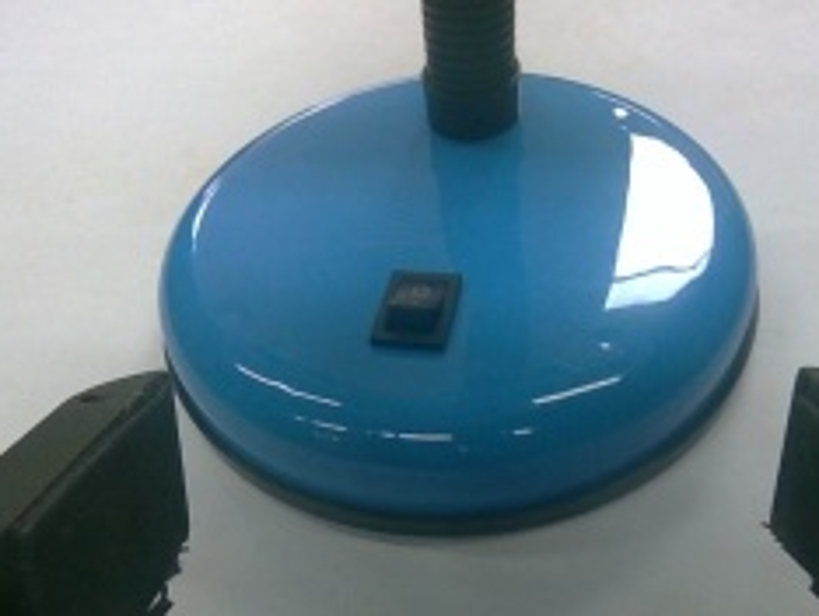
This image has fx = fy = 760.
**Question:** Depth estimate for the small black rocker switch, please.
**Answer:** 152 mm

**Question:** Set the gripper width for the small black rocker switch: how wide is it?
**Answer:** 15 mm

